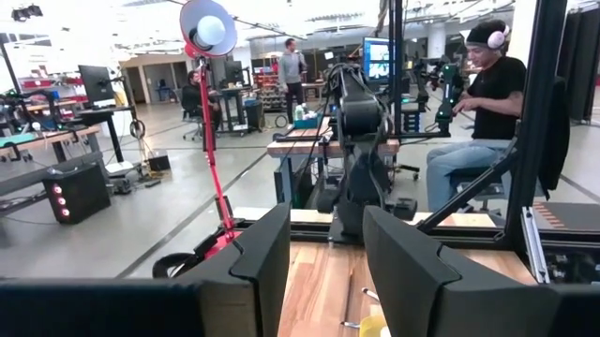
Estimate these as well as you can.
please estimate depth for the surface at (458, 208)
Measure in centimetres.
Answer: 68.0
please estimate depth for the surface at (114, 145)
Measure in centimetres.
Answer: 412.0
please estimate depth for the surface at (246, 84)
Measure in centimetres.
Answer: 563.6
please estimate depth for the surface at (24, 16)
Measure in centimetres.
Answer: 427.3
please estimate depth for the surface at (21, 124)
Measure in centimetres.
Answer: 291.7
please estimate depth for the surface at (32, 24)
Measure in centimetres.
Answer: 434.5
